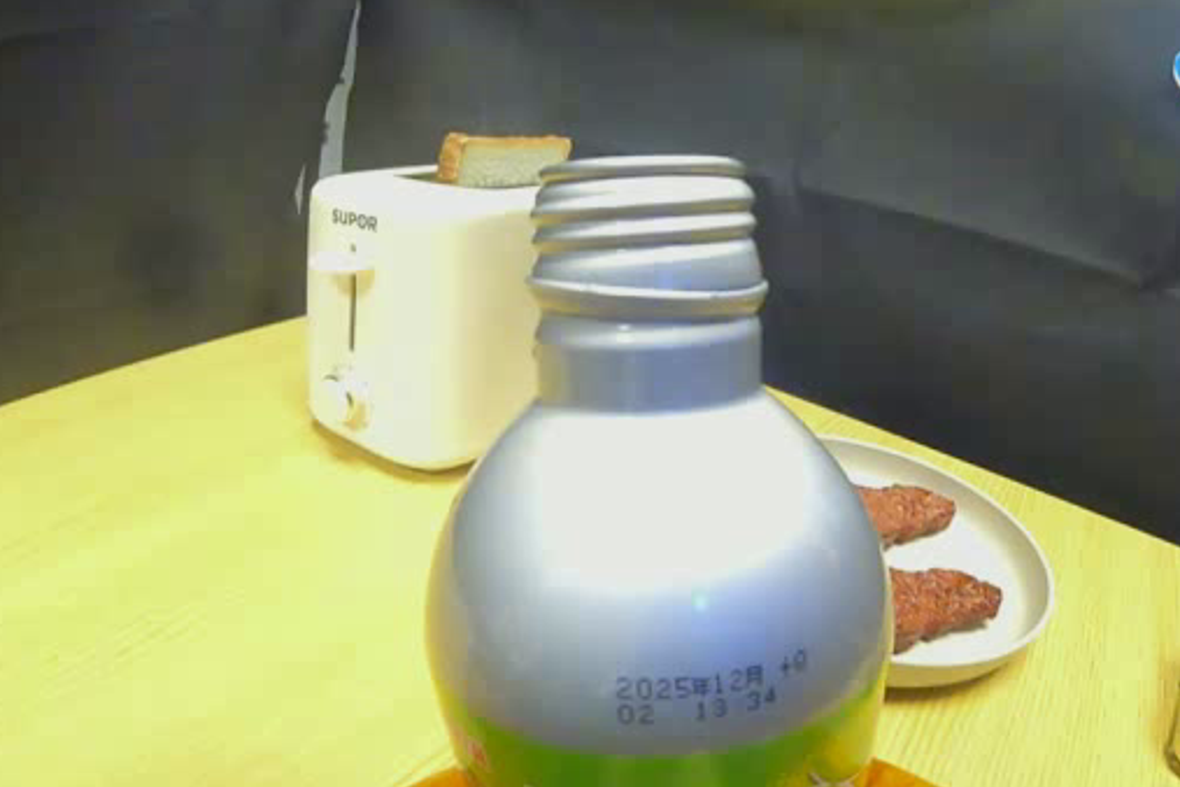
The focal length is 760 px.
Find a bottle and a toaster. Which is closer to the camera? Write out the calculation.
Bottle: at (655, 625), depth ≈ 7.9 cm
Toaster: at (401, 322), depth ≈ 38.0 cm
Comparison: 7.9 < 38.0
Closer to the camera: bottle
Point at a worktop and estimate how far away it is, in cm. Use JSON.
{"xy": [166, 625], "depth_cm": 28.6}
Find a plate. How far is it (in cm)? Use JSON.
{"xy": [1001, 578], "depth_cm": 37.7}
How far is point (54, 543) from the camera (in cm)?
32.1
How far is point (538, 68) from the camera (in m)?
0.687
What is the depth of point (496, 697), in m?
0.084
